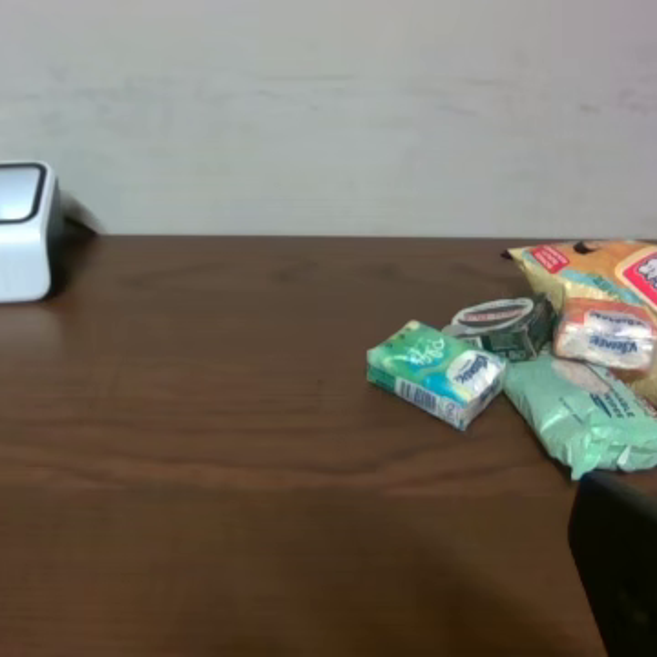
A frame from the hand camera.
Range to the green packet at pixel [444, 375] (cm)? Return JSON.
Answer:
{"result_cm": 36.5}
